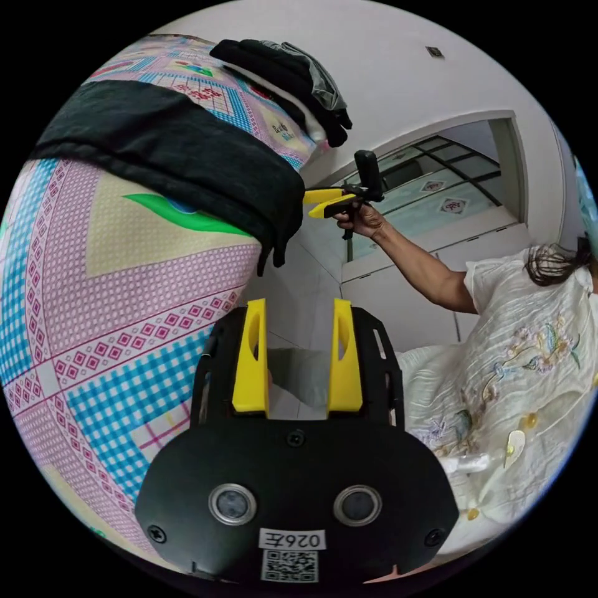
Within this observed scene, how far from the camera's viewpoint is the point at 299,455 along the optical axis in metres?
0.042

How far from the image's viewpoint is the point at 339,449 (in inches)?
1.70

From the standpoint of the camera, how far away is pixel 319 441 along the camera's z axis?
46 millimetres

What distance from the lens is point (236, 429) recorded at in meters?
0.048

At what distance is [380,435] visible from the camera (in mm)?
46

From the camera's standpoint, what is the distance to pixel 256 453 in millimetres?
42

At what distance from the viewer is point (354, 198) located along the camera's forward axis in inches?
11.27

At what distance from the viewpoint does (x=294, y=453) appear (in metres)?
0.043
